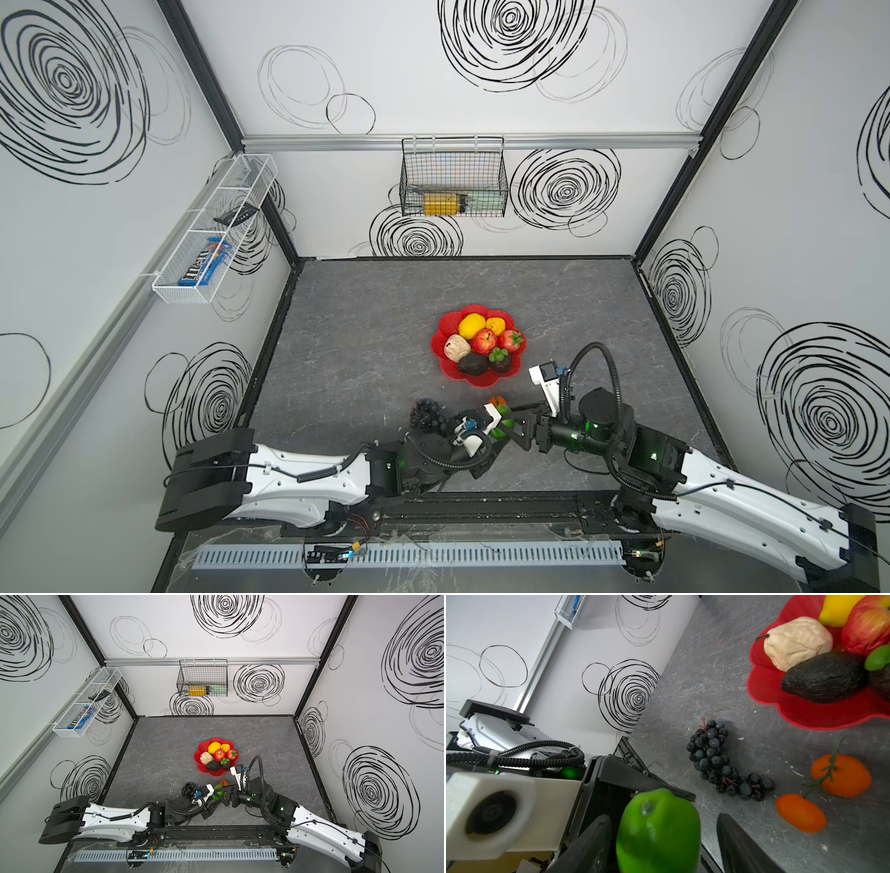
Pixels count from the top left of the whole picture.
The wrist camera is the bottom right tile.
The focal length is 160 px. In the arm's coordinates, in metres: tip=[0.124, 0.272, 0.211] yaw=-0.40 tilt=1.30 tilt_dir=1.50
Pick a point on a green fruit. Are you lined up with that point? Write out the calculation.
Green fruit: pixel (657, 831)
Spot straight below the gripper: (782, 844)
Offset right in the picture ≈ 0.011 m (as if seen from straight overhead; perspective puts the point's pixel left of the landing spot)
Offset up in the picture ≈ -0.007 m (as if seen from straight overhead; perspective puts the point's pixel above the landing spot)
Picture right, in the arm's axes = (cos(yaw), sin(yaw)) = (cos(-0.40), sin(-0.40)) = (0.921, -0.389)
Picture up, in the arm's axes = (-sin(yaw), cos(yaw)) = (0.389, 0.921)
Move = offset right × picture right + offset up × picture up = 0.011 × (0.921, -0.389) + (-0.007) × (0.389, 0.921) = (0.007, -0.011) m
Target = tip + move = (0.124, 0.272) + (0.007, -0.011) = (0.131, 0.261) m
Length of the move = √(0.007² + (-0.011)²) = 0.013 m
Lined up (within 0.02 m)? 0.013 < 0.02, so yes
